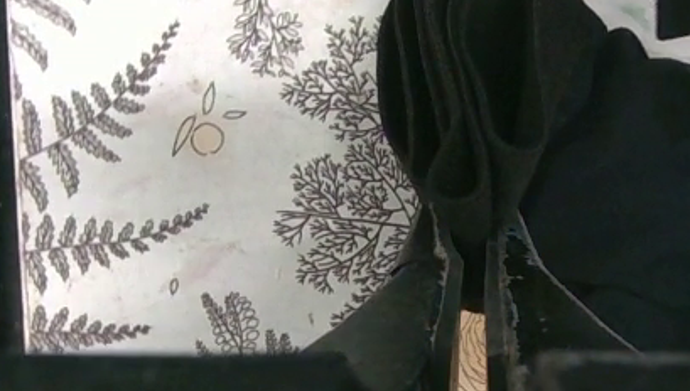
Q1. Pixel column 176, row 142 — depth? Use inches. Reply in plain English.
A1. Approximately 6.8 inches.

Q2. Pixel column 555, row 294 — depth? Use inches. Reply in plain English.
A2. Approximately 3.8 inches.

Q3. Pixel column 203, row 147 — depth? Use inches. Reply in plain English.
A3. Approximately 6.9 inches.

Q4. Pixel column 336, row 219 — depth? Use inches. Reply in plain English.
A4. Approximately 7.1 inches.

Q5. Pixel column 427, row 310 — depth? Use inches. Reply in plain English.
A5. Approximately 3.7 inches.

